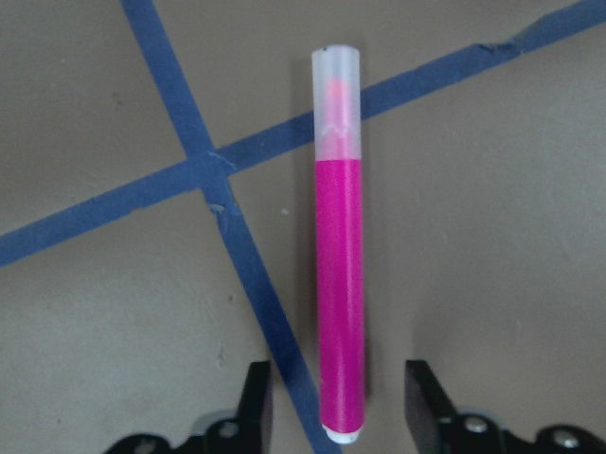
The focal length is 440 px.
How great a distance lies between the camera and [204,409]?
161 mm

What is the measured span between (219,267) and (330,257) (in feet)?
0.134

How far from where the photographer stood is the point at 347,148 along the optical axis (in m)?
0.141

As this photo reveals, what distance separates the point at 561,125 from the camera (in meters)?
0.155

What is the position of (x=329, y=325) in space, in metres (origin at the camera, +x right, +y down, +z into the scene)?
(0.008, 0.033, 0.146)

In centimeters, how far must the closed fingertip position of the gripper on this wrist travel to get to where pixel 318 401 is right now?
1.0

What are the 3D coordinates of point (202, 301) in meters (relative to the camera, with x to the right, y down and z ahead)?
(-0.037, 0.026, 0.157)

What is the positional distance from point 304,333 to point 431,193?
2.66 inches

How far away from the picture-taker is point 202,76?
149 mm

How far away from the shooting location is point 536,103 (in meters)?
0.154

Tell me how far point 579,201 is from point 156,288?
0.508 feet

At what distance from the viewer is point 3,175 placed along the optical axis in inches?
5.89

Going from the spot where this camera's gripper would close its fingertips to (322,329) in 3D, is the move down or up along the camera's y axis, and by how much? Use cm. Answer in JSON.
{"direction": "up", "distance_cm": 2.3}

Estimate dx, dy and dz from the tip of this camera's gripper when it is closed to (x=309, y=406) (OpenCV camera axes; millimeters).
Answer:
(-10, 9, 2)

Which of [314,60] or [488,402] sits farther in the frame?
[488,402]

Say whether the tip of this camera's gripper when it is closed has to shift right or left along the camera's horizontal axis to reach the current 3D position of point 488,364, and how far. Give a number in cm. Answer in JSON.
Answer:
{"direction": "right", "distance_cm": 5.6}

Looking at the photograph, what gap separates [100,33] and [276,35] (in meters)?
0.058

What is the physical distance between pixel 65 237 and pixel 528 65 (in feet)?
0.563

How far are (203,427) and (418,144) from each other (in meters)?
0.129

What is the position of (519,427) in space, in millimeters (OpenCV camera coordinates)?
(81, 76, 167)

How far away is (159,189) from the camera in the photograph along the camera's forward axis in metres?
0.152

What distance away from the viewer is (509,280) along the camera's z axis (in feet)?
0.526

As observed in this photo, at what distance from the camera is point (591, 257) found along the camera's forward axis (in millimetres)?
161

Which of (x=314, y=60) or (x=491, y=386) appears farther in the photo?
(x=491, y=386)
